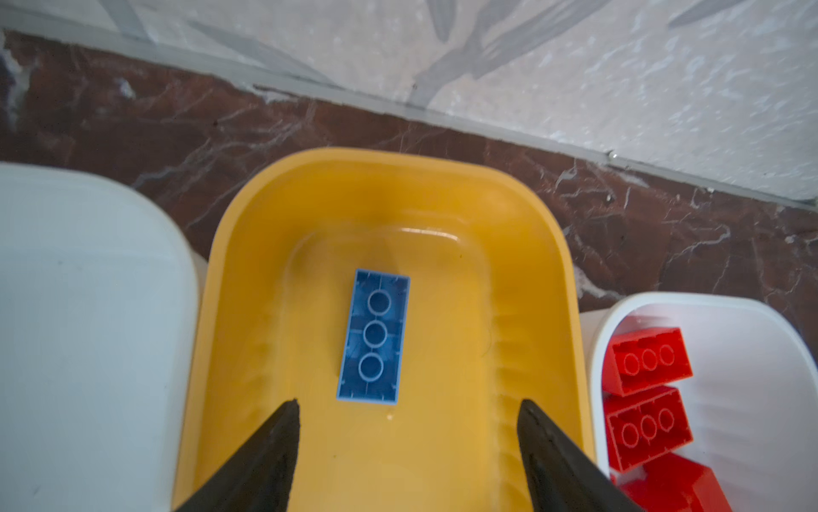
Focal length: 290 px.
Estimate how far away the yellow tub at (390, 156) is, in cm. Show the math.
Real size ≈ 16.4 cm
Edge pixels: (198, 318), (583, 355)
Size in the image = √((583 - 198)² + (355 - 318)²) = 387 px
Distance = focal length × real size / size in the image = 290 × 16.4 / 387 = 12.3 cm
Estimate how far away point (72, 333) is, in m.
0.144
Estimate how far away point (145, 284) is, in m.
0.152
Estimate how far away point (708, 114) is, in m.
0.230
